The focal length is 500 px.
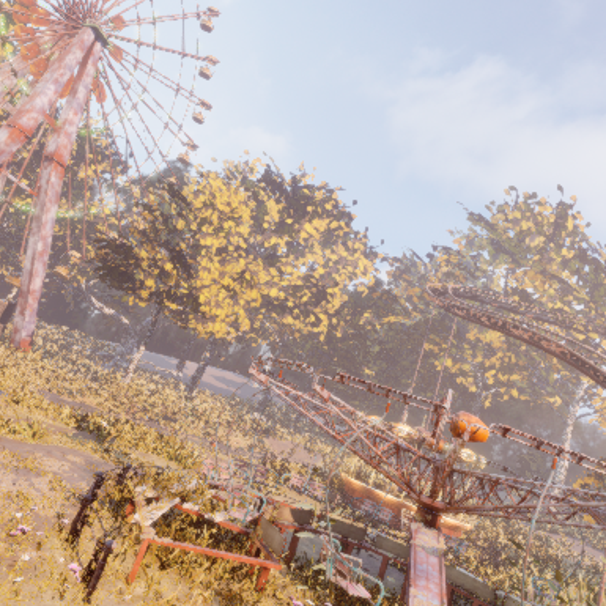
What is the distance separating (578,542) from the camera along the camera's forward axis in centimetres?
4579

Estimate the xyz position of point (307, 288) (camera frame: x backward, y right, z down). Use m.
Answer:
(-59.69, 0.59, -2.03)

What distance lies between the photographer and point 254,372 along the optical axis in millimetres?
11047

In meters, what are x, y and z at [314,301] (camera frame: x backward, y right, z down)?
(-60.46, 1.34, -0.55)

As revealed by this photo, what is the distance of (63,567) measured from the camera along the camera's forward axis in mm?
7858

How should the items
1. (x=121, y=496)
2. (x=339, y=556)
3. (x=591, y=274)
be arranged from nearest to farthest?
(x=339, y=556)
(x=121, y=496)
(x=591, y=274)

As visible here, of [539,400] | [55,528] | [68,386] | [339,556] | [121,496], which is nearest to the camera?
[339,556]

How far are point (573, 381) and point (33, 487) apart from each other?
226 ft

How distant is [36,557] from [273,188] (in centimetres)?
5025

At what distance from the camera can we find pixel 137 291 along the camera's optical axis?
125 ft

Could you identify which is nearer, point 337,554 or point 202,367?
point 337,554

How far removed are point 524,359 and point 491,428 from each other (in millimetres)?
57274

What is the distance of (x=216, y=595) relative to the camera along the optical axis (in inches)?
346

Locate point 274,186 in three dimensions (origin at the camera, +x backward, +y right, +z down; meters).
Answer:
(-58.46, -3.33, -14.08)

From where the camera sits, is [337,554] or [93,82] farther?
[93,82]

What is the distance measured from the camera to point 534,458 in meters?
62.7

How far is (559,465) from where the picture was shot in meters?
60.9

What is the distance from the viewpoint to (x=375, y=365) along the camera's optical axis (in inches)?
2828

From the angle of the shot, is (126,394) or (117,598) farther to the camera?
(126,394)

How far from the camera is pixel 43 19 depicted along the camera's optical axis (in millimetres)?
37333

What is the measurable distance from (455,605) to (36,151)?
216ft

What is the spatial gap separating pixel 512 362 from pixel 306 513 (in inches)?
2168

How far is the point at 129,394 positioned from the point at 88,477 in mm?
26769
